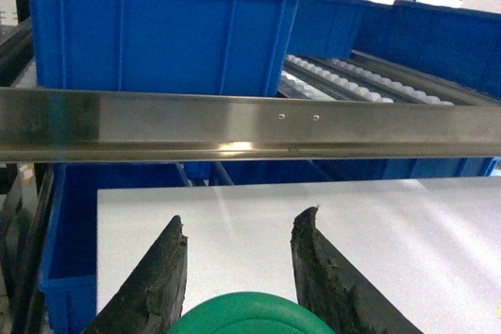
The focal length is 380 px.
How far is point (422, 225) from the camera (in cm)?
63.3
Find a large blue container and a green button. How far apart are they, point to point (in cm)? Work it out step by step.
Large blue container: at (120, 25), depth ≈ 44.3 cm
Green button: at (238, 326), depth ≈ 6.7 cm
Offset across the image ≈ 19.6 cm
Depth offset = 44.3 - 6.7 = 37.6 cm
Total distance = √(offset across the image² + depth offset²) = √(19.6² + 37.6²) = 42.4 cm
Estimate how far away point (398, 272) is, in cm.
53.3
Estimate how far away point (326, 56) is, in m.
1.115
